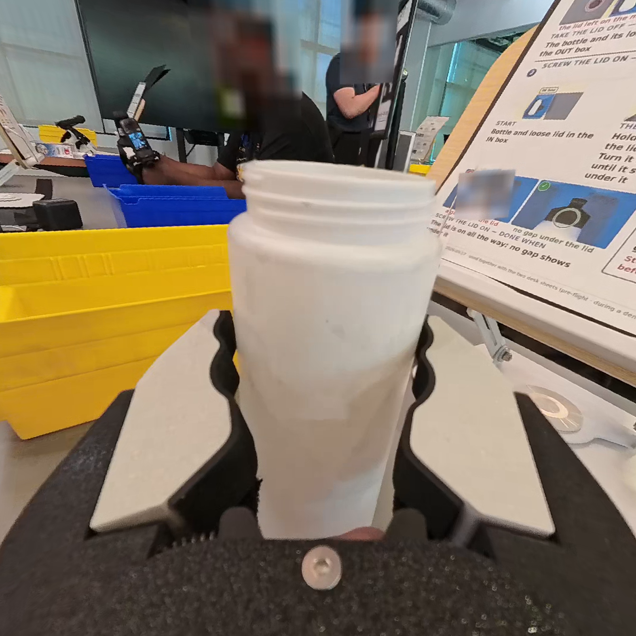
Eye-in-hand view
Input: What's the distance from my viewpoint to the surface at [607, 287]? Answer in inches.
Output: Roughly 7.6 inches.
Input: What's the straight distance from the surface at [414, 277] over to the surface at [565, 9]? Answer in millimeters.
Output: Around 339 millimeters, point to point.
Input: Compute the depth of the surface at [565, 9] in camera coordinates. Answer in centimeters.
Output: Depth: 27.3 centimeters.
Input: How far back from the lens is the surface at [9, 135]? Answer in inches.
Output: The depth is 34.0 inches.
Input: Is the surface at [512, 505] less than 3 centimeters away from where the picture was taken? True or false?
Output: False
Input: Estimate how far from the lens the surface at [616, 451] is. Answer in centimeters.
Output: 26.6 centimeters or so.
